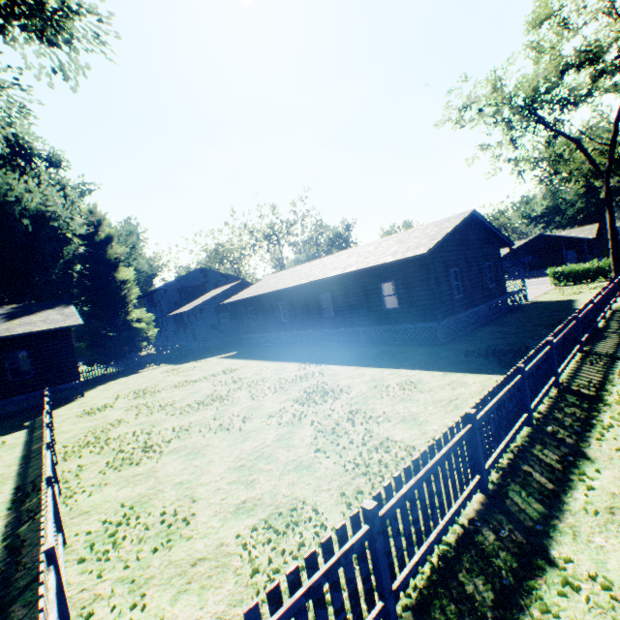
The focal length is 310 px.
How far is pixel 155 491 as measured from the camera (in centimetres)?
661

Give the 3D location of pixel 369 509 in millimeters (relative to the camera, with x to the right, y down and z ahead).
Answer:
(585, 1954, 3043)

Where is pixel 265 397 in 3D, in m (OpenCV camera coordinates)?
(-1.69, 3.37, 11.91)

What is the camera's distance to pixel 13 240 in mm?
27297

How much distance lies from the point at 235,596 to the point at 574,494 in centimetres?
481

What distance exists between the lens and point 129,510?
6.11 m

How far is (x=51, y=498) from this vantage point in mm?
4922

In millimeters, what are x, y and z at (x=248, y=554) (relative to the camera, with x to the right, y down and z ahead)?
(-870, 3461, 4387)

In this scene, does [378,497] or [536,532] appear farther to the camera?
[536,532]

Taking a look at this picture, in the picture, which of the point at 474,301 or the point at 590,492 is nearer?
the point at 590,492

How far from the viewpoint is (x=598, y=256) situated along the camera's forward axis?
51.9 metres

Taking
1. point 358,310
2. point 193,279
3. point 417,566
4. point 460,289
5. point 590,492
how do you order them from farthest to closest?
point 193,279 > point 358,310 > point 460,289 > point 590,492 > point 417,566

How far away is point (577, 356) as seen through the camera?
10.0 metres

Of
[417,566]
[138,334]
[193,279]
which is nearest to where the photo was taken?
[417,566]

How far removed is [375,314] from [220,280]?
101 ft

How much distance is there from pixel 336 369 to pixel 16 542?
10892 mm

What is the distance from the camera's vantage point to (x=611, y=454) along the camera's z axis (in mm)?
5090

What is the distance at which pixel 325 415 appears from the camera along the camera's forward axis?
29.2ft

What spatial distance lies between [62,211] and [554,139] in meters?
44.4

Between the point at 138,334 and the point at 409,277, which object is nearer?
the point at 409,277

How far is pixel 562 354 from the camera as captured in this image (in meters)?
8.85

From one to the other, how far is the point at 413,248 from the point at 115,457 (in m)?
14.6

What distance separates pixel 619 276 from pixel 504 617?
2551cm
